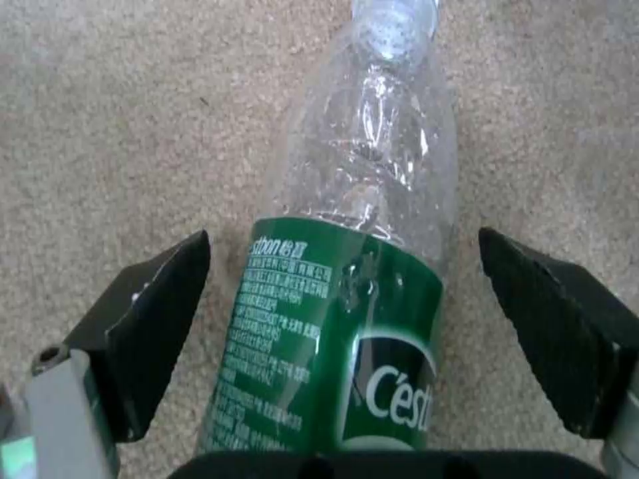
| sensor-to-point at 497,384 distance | 118 millimetres. |
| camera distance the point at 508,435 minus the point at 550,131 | -22 millimetres. |
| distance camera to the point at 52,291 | 121 millimetres. |
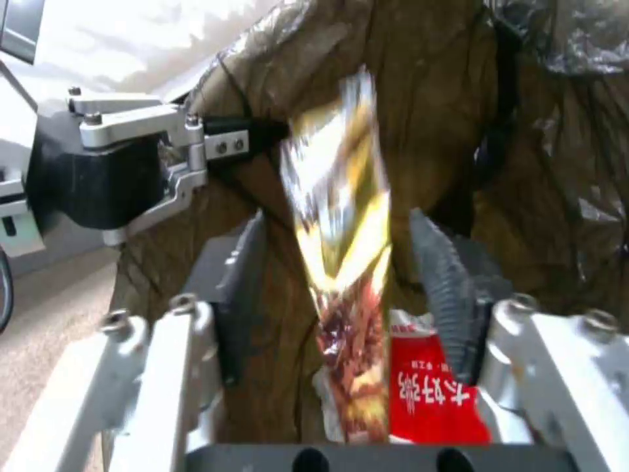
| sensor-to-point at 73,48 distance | 580 millimetres. |
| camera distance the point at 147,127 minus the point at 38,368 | -510 millimetres. |
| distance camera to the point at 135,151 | 131 millimetres. |
